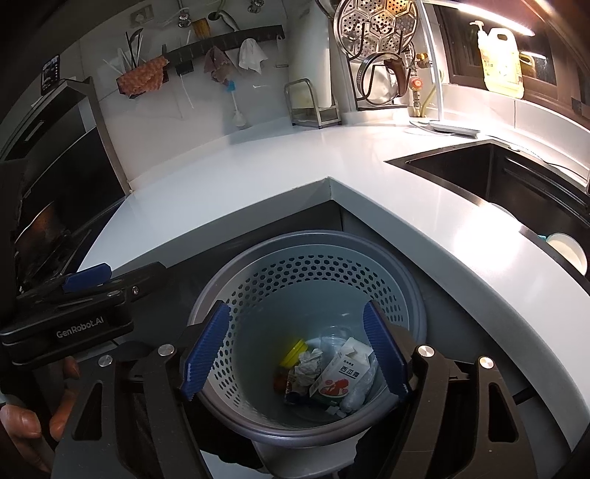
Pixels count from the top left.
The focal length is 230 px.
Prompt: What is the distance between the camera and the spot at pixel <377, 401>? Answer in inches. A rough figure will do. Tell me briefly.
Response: Approximately 6 in.

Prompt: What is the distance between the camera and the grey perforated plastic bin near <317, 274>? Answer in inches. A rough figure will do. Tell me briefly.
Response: Approximately 14 in.

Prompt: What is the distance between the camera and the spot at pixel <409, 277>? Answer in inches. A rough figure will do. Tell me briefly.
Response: Approximately 9 in.

